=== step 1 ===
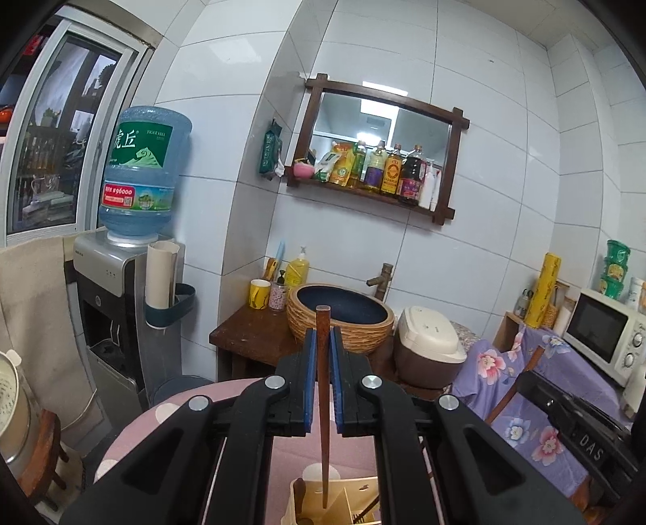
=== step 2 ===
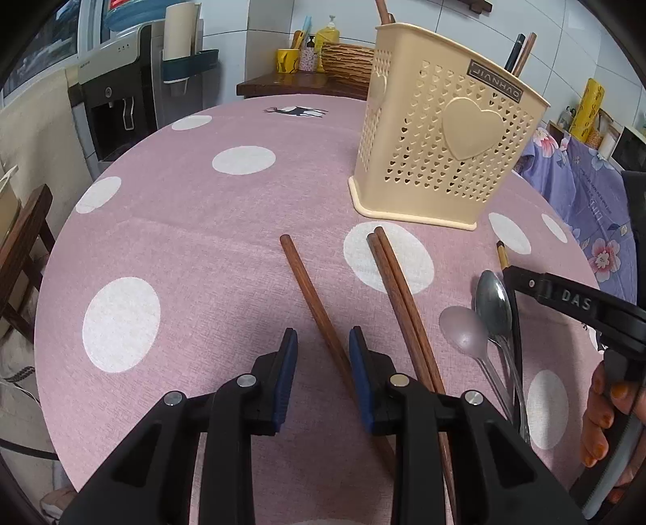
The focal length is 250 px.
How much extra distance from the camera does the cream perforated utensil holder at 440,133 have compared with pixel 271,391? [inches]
2.7 inches.
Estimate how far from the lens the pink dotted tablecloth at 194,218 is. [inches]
7.0 inches.
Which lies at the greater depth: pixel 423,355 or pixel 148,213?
Pixel 148,213.
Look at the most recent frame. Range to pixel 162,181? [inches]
8.1 inches.
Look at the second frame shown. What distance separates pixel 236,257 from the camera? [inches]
6.3 inches.
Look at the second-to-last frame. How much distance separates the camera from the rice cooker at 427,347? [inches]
25.0 inches.
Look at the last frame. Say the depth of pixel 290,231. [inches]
7.1 inches.
